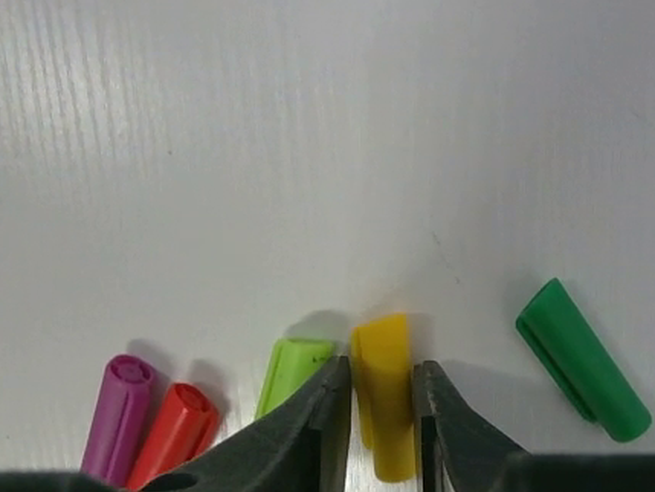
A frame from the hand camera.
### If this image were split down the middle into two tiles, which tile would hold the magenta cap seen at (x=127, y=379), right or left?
Left.

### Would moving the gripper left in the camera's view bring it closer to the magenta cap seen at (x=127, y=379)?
Yes.

